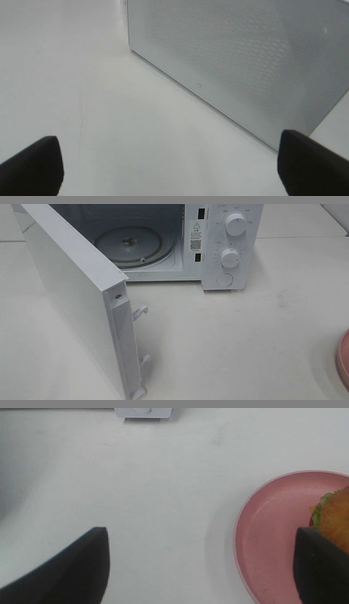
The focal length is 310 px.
Prompt: How much reach is still needed along the approach axis to get level with the round pink plate at (275, 536)? Round it.
Response: 0.22 meters.

Prompt: The round pink plate at (275, 536), left or right of the fingertips, and how much? Round it.
Response: 0.09 meters right.

